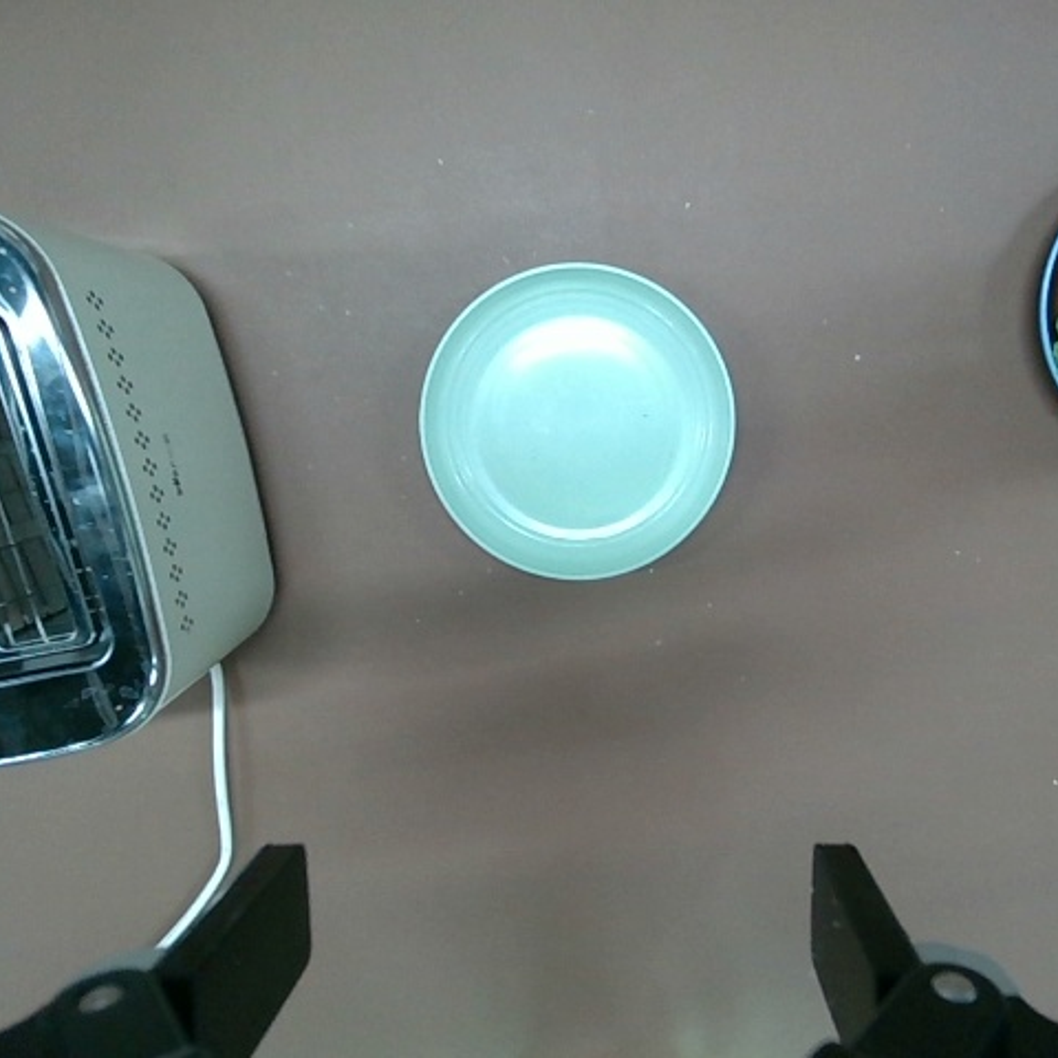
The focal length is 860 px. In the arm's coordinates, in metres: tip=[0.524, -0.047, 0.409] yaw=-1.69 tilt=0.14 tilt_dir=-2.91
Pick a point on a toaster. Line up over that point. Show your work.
Toaster: at (78, 468)
Spot straight below the gripper: (571, 499)
Error right in the picture ≈ -0.213 m
Error up in the picture ≈ 0.051 m
Picture right, in the arm's axes = (cos(yaw), sin(yaw)) = (cos(-1.69), sin(-1.69)) = (-0.119, -0.993)
Picture up, in the arm's axes = (-sin(yaw), cos(yaw)) = (0.993, -0.119)
Move = error right × picture right + error up × picture up = -0.213 × (-0.119, -0.993) + 0.051 × (0.993, -0.119) = (0.076, 0.205) m
Goal = tip + move = (0.524, -0.047) + (0.076, 0.205) = (0.600, 0.158) m
Distance to move = √(0.076² + 0.205²) = 0.219 m
Lined up before the move (within 0.02 m)? 0.219 ≥ 0.02, so no
